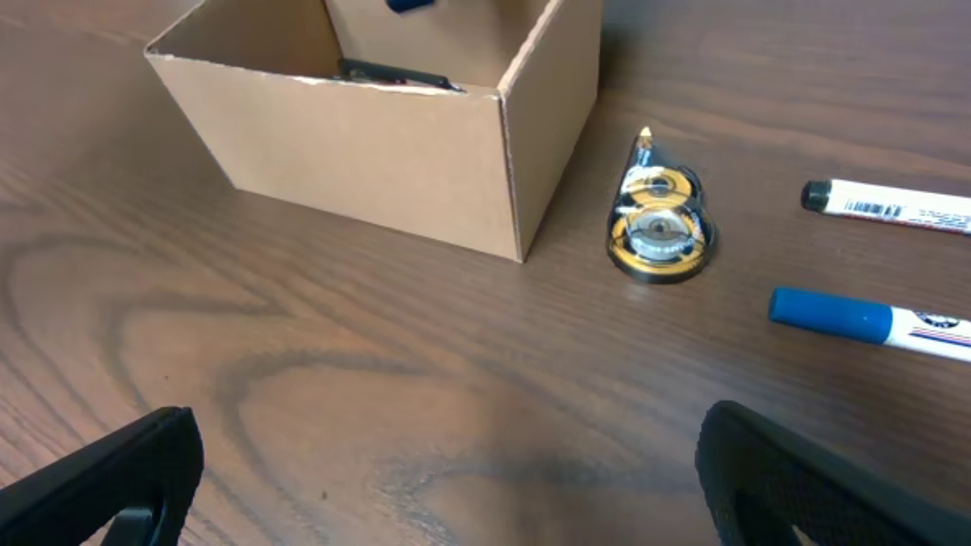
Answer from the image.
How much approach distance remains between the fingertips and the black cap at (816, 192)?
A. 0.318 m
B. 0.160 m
B
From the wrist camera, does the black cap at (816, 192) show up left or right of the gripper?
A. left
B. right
B
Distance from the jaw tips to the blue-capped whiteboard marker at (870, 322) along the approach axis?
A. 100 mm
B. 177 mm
A
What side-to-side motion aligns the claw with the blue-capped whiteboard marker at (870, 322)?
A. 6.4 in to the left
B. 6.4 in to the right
B
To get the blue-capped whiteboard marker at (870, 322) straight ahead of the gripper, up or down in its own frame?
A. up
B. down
B
